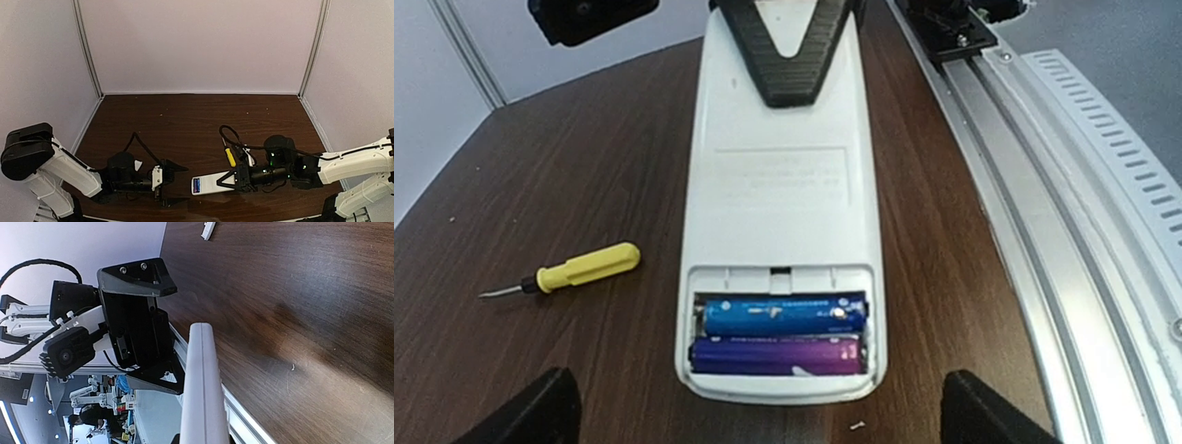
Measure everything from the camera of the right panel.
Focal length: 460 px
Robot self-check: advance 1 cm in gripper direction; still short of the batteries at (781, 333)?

Yes

